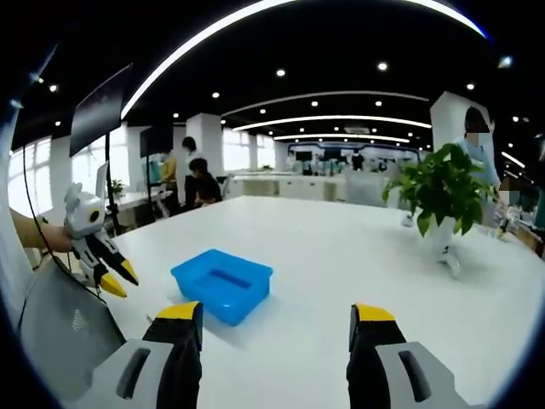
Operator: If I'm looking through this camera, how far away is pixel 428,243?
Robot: 0.47 m
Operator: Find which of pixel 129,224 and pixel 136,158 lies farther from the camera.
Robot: pixel 136,158
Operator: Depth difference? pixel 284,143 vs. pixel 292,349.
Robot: 5.10 m
